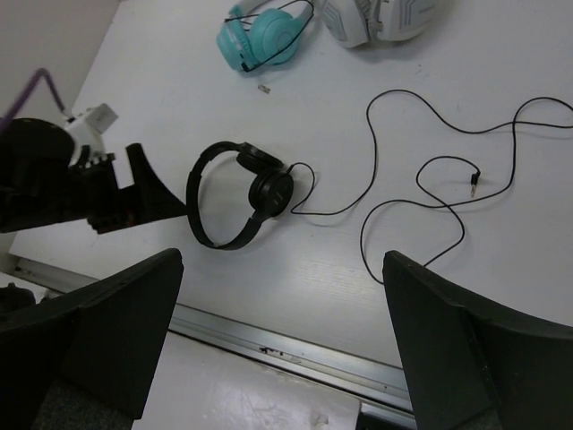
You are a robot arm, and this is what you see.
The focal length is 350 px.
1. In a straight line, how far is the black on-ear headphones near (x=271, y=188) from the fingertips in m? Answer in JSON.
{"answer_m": 0.324}
